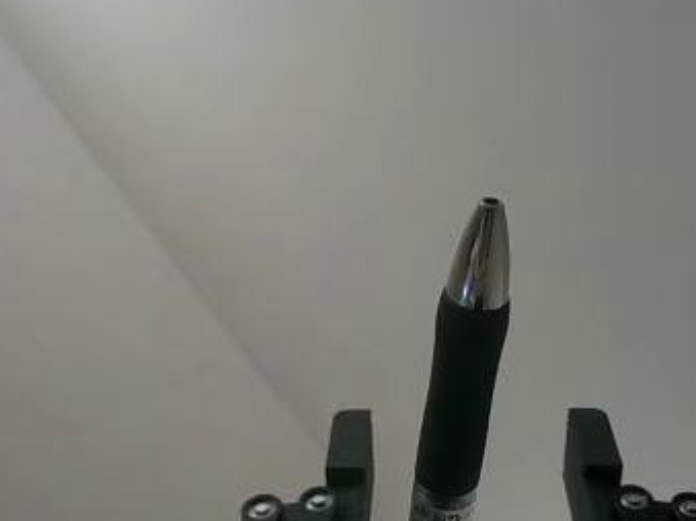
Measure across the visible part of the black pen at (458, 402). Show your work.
Physical size ≈ 1.1 cm
Endpoints: (427, 399), (490, 407)
Size in pixels = √((490 − 427)² + (407 − 399)²) = 64 px
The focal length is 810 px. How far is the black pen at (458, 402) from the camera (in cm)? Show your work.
Depth = focal length × physical size / size in pixels = 810 × 1.1 / 64 = 13.9 cm
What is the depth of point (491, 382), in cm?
14.4
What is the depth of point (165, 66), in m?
0.667
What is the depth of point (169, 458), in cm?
87.5
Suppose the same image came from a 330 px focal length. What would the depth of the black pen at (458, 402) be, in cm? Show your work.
Depth = focal length × physical size / size in pixels = 330 × 1.1 / 64 = 5.7 cm
